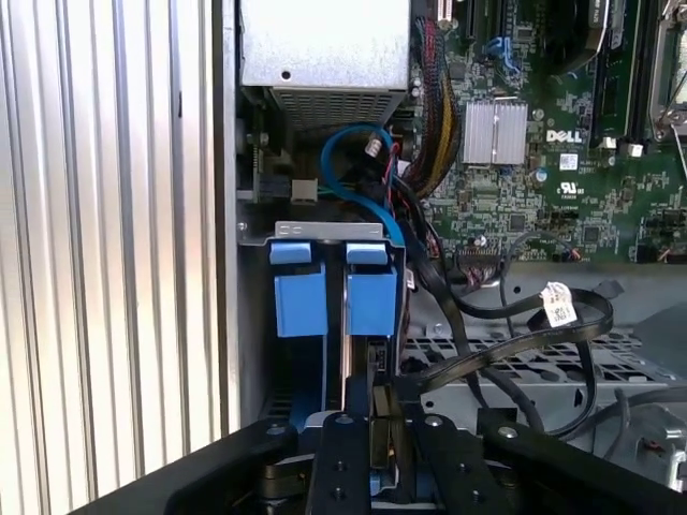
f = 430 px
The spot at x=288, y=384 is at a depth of 11.1 inches.
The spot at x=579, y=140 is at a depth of 12.0 inches.
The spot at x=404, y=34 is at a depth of 6.1 inches.
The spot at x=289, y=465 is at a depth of 3.9 inches.
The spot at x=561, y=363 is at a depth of 11.0 inches.
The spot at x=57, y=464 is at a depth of 13.7 inches.
